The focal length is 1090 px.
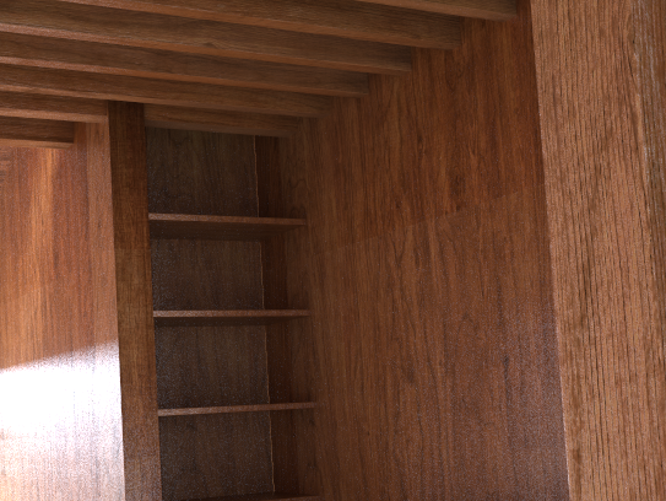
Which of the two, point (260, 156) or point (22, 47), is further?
point (260, 156)

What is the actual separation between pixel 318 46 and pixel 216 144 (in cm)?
124

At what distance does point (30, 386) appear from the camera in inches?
200

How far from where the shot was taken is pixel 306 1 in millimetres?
3384

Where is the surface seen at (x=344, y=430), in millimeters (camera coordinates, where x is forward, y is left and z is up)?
(4235, -43, -704)

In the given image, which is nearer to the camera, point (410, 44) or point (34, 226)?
point (410, 44)

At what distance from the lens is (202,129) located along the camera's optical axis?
4464 millimetres

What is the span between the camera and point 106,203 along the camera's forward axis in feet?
13.7

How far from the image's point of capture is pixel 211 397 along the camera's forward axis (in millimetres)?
4639

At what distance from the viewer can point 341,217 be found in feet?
14.1

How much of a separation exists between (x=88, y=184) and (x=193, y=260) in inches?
23.5

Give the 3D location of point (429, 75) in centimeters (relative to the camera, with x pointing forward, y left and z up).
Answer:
(382, -33, 60)

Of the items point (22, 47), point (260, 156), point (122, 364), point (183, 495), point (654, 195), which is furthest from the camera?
point (260, 156)

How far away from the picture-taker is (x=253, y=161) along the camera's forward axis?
4.94m

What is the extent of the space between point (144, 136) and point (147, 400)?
1021 millimetres

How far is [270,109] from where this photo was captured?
4256 mm

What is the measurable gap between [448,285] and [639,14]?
2.92 m

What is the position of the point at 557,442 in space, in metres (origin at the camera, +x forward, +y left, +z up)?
(3.22, -0.66, -0.57)

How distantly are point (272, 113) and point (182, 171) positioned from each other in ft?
2.07

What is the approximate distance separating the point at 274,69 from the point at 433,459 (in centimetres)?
149

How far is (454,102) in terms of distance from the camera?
3.69 metres

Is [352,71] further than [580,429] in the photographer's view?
Yes

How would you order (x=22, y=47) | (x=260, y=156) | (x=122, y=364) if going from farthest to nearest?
1. (x=260, y=156)
2. (x=122, y=364)
3. (x=22, y=47)
